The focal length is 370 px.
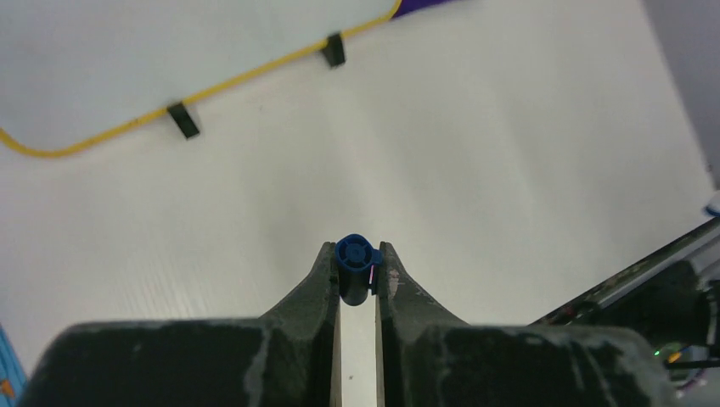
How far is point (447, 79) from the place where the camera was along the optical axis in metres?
0.417

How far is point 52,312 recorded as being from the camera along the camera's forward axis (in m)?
0.270

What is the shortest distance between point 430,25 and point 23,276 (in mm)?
444

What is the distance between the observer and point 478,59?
1.431ft

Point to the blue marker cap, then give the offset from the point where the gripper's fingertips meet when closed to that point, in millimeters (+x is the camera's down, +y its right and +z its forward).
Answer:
[355, 264], offset (0, -1, -34)

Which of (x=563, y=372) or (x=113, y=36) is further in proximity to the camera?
(x=113, y=36)

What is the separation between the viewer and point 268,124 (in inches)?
13.49

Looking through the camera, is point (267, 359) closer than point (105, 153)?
Yes

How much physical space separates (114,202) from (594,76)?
0.584 meters

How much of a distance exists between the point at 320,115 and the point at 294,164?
0.185 ft

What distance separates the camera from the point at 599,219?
1.527 feet

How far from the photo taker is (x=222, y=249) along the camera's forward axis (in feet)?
1.030

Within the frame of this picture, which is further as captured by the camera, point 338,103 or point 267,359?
point 338,103

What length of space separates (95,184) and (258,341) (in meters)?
0.331

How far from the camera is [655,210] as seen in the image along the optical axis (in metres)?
0.503

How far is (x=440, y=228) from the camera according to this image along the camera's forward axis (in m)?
0.387

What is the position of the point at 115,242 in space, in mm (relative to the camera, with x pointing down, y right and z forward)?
(30, -200, 289)

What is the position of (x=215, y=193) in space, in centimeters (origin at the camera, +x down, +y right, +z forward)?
(-1.0, -13.1, 31.9)
